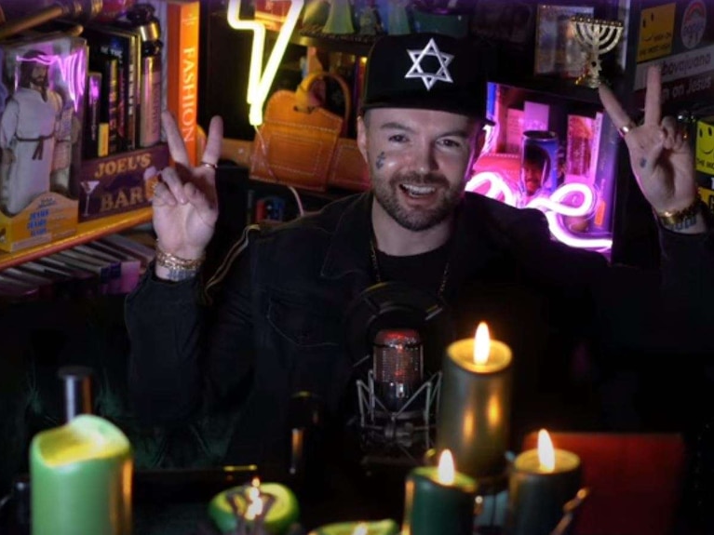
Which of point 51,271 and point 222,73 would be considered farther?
point 222,73

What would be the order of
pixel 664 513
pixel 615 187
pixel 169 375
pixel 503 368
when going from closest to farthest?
pixel 503 368 → pixel 664 513 → pixel 169 375 → pixel 615 187

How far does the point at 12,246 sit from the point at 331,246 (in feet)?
2.94

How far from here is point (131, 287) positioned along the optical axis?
3.16 m

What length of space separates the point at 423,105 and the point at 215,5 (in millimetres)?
1473

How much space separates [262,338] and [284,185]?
1.12 m

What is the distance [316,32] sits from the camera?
3.19 m

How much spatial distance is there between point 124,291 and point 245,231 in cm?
81

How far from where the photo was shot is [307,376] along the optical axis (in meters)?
2.27

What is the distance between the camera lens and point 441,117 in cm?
222

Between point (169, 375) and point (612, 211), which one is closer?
point (169, 375)

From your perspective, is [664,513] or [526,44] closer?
[664,513]

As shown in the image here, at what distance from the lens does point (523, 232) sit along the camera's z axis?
2.40m

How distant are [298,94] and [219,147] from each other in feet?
4.31

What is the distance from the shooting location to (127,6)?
312cm

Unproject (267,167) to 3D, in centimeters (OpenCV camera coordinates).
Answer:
(-24, -27, 343)

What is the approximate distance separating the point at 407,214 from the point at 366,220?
0.14 metres

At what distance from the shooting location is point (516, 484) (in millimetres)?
1125

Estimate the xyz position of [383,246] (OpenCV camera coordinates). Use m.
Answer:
(0.05, -0.04, 2.33)

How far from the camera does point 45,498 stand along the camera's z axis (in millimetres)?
1102

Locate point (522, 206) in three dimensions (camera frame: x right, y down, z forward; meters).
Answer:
(0.38, -0.14, 2.93)

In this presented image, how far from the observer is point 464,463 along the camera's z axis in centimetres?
119

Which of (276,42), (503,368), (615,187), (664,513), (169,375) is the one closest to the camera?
(503,368)
